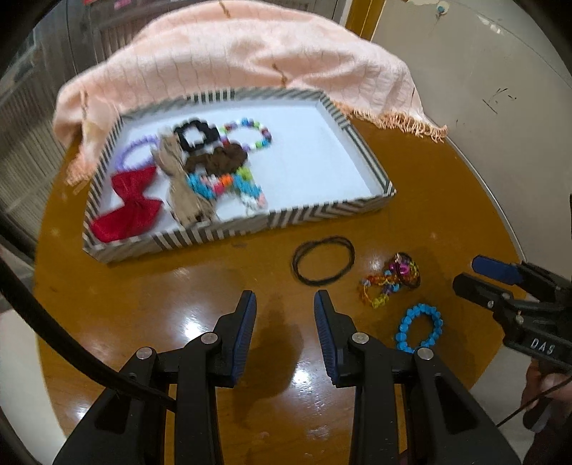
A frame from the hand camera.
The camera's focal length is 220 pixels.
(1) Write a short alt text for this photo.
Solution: Black grippers over a glossy wooden table with a tray of hair accessories and several bands lying beside it.
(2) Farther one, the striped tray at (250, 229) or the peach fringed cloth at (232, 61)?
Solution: The peach fringed cloth, it's more distant.
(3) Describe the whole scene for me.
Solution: A glossy brown wooden table holds a white tray with a striped rim, with bows and hair bands gathered at its left end. A peach fringed cloth lies behind the tray, and a black band, some colourful bands and a blue beaded one sit on the table in front. Black gripper fingers reach in from the bottom, and another black gripper shows at the right edge.
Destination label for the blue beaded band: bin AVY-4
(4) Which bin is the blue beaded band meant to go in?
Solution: Bin AVY-4
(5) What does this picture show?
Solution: It shows robot grippers at a wooden table where bows and colourful bands are partly in a tray and partly on the tabletop.
